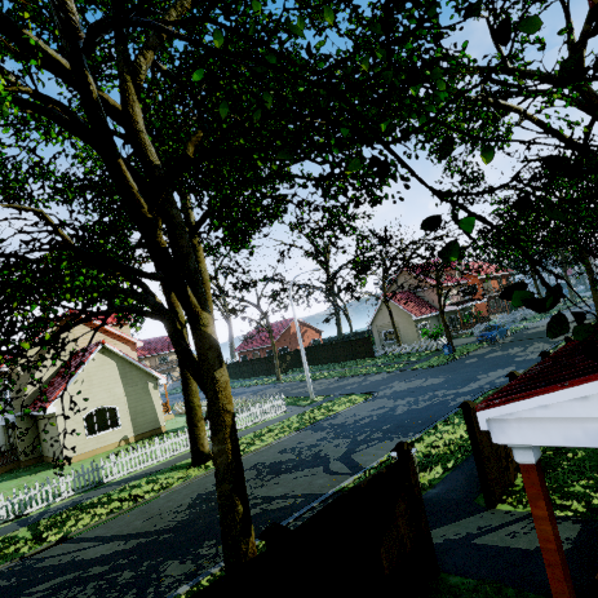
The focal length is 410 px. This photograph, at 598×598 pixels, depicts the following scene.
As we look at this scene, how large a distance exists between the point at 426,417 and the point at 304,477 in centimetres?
634

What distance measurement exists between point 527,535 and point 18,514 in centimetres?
1790

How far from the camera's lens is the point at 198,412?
18694 mm

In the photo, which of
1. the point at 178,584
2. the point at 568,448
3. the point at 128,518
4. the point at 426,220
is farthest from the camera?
the point at 128,518

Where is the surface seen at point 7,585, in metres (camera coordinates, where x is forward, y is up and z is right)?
(11.22, -7.32, -7.41)

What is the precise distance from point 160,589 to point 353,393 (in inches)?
761

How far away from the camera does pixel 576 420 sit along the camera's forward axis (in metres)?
2.94

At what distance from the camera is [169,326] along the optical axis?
376 inches

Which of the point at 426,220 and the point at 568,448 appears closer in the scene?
the point at 426,220

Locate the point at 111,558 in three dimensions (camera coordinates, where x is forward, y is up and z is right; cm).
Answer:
(1124, -674, -483)

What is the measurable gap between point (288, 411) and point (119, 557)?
15189 mm

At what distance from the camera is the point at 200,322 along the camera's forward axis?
902 centimetres

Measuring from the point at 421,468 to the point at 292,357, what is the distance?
41242 millimetres

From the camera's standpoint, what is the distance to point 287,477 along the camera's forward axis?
1417 centimetres

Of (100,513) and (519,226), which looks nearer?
(100,513)

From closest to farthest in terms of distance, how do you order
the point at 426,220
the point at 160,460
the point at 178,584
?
the point at 426,220 < the point at 178,584 < the point at 160,460

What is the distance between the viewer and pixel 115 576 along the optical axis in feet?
33.5

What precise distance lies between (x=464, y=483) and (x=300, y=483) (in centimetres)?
527

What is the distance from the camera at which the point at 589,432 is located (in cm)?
289

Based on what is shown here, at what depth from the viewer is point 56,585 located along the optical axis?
10.5m

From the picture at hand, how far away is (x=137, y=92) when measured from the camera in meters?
8.79

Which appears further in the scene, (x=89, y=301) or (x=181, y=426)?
(x=181, y=426)

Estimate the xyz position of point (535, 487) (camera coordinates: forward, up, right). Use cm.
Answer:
(330, -154, 194)
